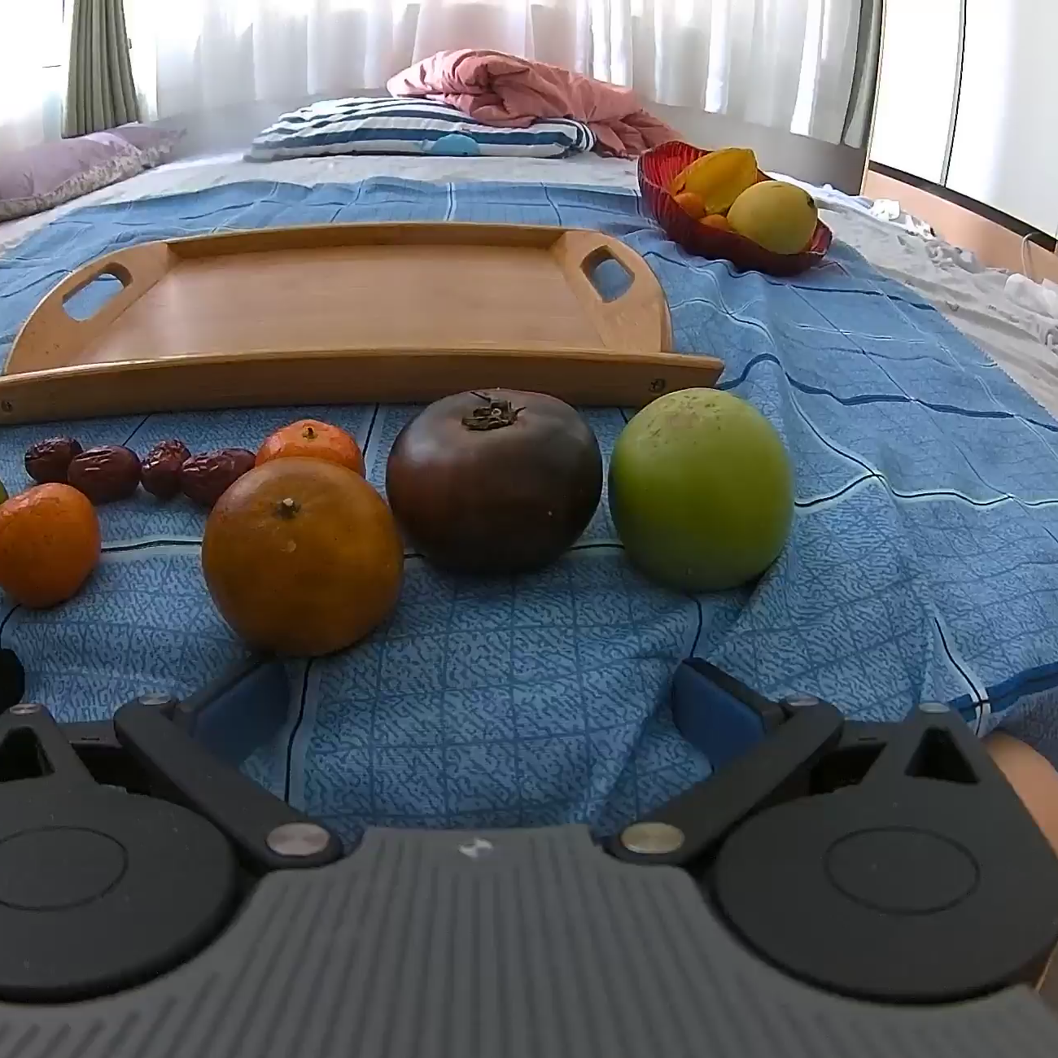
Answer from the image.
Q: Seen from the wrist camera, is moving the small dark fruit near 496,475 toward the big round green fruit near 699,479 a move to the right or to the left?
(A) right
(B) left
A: A
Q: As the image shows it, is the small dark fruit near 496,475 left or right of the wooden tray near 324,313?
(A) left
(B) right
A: B
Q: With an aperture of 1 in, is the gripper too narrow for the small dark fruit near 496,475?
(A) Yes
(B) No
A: A
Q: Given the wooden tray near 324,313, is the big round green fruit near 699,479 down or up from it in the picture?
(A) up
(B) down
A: B
